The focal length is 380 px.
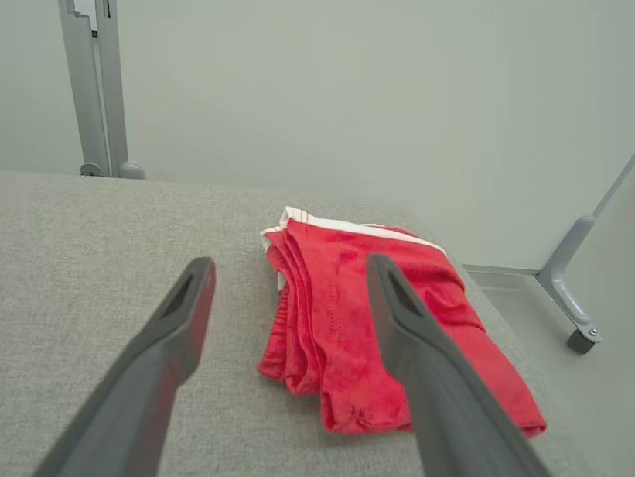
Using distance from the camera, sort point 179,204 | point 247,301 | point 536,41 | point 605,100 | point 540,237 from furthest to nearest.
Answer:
1. point 540,237
2. point 605,100
3. point 536,41
4. point 179,204
5. point 247,301

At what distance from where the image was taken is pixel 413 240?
0.306 metres

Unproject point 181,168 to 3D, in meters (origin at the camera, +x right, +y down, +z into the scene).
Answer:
(-0.249, -0.129, 0.676)

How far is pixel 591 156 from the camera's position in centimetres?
80.9

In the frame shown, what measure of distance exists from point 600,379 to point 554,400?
715 mm

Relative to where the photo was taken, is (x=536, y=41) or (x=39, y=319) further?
(x=536, y=41)

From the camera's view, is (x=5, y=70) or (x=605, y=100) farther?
(x=605, y=100)

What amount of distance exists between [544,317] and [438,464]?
1058 millimetres

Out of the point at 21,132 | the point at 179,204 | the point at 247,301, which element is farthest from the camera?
the point at 21,132

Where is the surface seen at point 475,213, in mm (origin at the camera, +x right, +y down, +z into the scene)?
(335, -54, 856)

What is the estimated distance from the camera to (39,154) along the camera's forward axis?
0.599 meters

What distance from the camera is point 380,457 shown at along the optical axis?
0.209 meters

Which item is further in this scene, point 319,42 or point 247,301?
point 319,42

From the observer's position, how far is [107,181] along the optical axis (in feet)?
1.217

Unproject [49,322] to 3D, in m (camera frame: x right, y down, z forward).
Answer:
(-0.160, 0.051, 0.212)

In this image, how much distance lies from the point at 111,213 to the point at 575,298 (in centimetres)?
102.6

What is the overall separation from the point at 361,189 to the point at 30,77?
0.595 metres

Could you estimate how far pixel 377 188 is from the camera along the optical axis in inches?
30.54

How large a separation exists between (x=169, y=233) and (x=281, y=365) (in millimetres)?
161

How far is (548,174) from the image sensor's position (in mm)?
818

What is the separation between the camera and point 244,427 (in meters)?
0.198

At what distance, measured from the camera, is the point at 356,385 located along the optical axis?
7.82 inches

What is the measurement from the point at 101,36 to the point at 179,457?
59.5cm
